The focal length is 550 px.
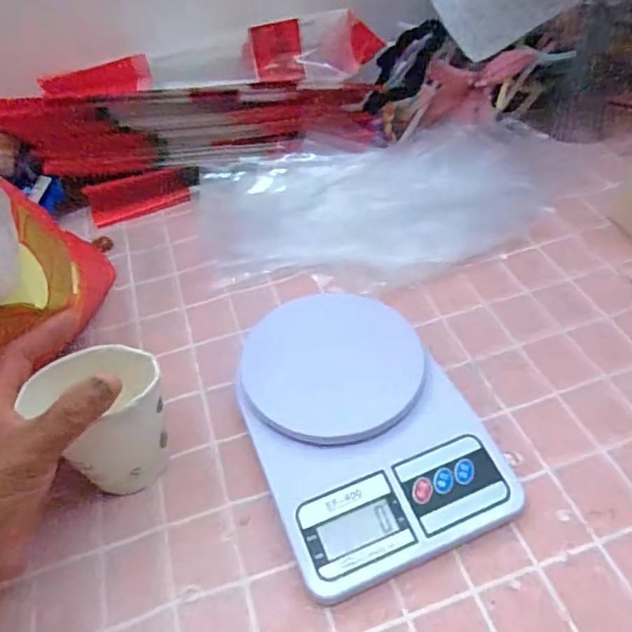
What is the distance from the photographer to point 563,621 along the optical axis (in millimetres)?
290

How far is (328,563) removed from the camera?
30.7 centimetres

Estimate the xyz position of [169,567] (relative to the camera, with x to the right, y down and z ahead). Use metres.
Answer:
(-0.087, 0.149, 0.324)

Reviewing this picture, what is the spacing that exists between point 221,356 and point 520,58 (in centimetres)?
44.8

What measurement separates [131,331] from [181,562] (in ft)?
0.684

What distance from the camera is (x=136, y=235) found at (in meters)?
0.560

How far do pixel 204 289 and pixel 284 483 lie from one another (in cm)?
22.6

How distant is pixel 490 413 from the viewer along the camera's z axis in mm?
381

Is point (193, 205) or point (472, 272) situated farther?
point (193, 205)

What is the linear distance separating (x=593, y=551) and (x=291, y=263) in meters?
0.324

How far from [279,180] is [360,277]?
0.515 feet

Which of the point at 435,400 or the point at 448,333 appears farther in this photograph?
the point at 448,333

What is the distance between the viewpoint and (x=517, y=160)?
1.761 ft

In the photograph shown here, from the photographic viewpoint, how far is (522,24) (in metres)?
0.576

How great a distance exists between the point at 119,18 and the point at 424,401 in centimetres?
62.4

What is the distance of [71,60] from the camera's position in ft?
2.150

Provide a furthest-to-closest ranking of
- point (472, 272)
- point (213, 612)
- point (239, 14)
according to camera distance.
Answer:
point (239, 14), point (472, 272), point (213, 612)

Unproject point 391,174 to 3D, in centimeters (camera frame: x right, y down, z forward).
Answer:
(7.5, -14.1, 55.0)

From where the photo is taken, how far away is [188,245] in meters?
0.544

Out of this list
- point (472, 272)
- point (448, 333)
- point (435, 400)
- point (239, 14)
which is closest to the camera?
point (435, 400)

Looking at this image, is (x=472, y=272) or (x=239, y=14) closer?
(x=472, y=272)

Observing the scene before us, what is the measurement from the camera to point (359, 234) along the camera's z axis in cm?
51.6

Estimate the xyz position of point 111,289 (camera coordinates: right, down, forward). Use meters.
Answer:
(-0.187, -0.024, 0.503)
